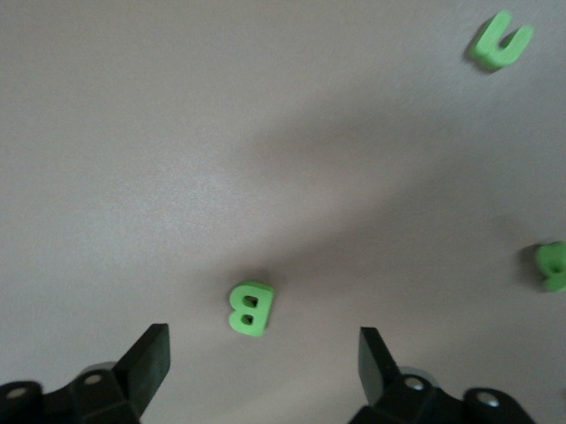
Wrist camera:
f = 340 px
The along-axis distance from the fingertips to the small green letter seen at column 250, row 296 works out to 0.05 meters.
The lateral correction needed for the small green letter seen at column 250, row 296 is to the left.
